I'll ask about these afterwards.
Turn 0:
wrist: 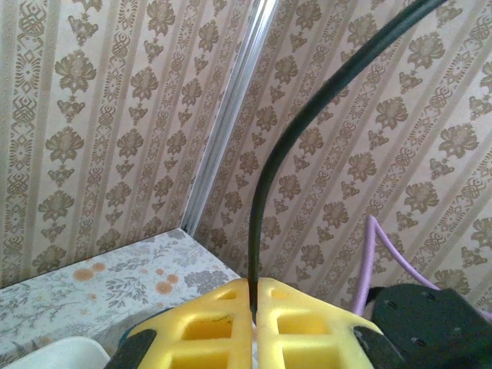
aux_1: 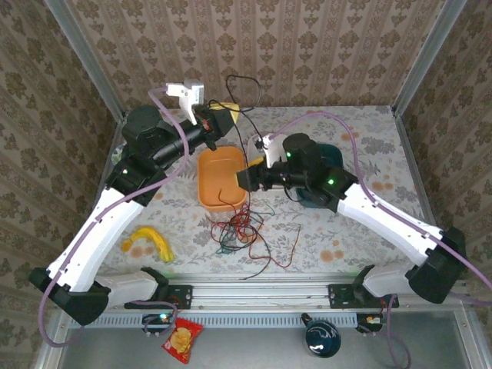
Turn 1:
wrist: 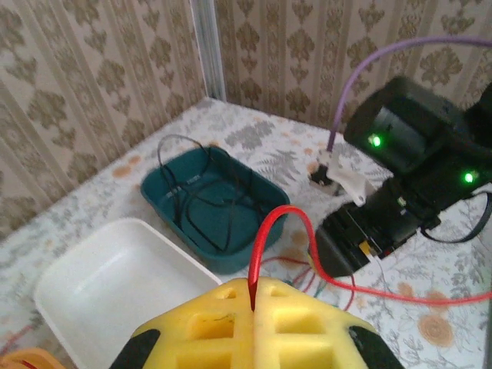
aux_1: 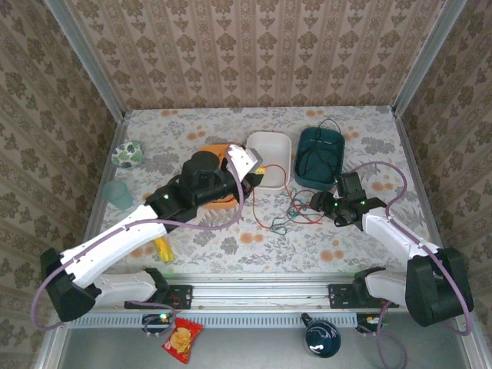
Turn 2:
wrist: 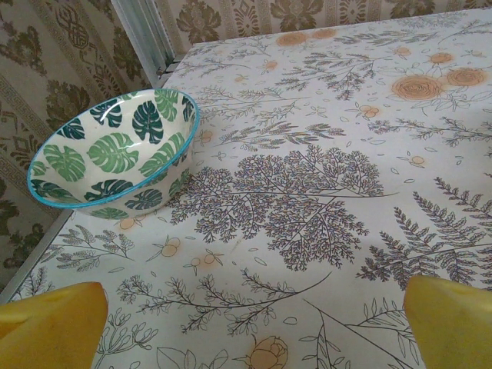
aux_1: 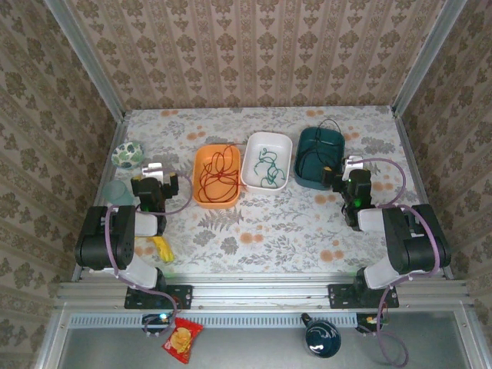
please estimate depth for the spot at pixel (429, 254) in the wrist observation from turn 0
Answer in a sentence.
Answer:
The depth of the spot at pixel (429, 254) in the wrist observation from turn 0 is 65 centimetres.
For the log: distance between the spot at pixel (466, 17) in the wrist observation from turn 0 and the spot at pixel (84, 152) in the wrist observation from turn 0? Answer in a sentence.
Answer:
A string stretched from the spot at pixel (466, 17) in the wrist observation from turn 0 to the spot at pixel (84, 152) in the wrist observation from turn 0 would measure 78 centimetres.
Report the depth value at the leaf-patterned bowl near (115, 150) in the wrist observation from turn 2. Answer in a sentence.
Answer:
Judging by eye, the leaf-patterned bowl near (115, 150) in the wrist observation from turn 2 is 25 centimetres from the camera.
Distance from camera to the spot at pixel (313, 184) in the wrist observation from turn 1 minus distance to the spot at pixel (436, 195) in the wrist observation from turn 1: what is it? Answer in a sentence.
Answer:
The additional distance from the camera to the spot at pixel (313, 184) in the wrist observation from turn 1, beyond the spot at pixel (436, 195) in the wrist observation from turn 1, is 10 centimetres.
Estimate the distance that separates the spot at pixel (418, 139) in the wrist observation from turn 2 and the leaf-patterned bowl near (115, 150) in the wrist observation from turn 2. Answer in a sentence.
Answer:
The distance separating the spot at pixel (418, 139) in the wrist observation from turn 2 and the leaf-patterned bowl near (115, 150) in the wrist observation from turn 2 is roughly 24 centimetres.
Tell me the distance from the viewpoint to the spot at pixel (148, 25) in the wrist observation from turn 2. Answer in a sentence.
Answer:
The estimated depth of the spot at pixel (148, 25) in the wrist observation from turn 2 from the camera is 43 centimetres.
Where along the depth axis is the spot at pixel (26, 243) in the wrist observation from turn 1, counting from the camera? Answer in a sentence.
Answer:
The distance between the camera and the spot at pixel (26, 243) in the wrist observation from turn 1 comes out to 51 centimetres.
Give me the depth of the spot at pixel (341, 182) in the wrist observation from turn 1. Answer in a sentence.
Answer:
Relative to the camera, the spot at pixel (341, 182) in the wrist observation from turn 1 sits at a depth of 33 centimetres.
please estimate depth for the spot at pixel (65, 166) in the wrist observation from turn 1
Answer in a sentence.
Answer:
Along the camera's viewing axis, the spot at pixel (65, 166) in the wrist observation from turn 1 is 59 centimetres out.
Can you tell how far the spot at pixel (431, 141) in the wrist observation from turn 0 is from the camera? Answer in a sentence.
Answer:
The distance from the camera to the spot at pixel (431, 141) in the wrist observation from turn 0 is 62 centimetres.
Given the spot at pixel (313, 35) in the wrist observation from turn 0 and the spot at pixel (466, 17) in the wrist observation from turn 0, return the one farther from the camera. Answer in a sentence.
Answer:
Between the spot at pixel (466, 17) in the wrist observation from turn 0 and the spot at pixel (313, 35) in the wrist observation from turn 0, the one that lies farther from the camera is the spot at pixel (313, 35) in the wrist observation from turn 0.
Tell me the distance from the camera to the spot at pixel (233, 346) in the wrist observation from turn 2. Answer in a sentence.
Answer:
The depth of the spot at pixel (233, 346) in the wrist observation from turn 2 is 15 centimetres.
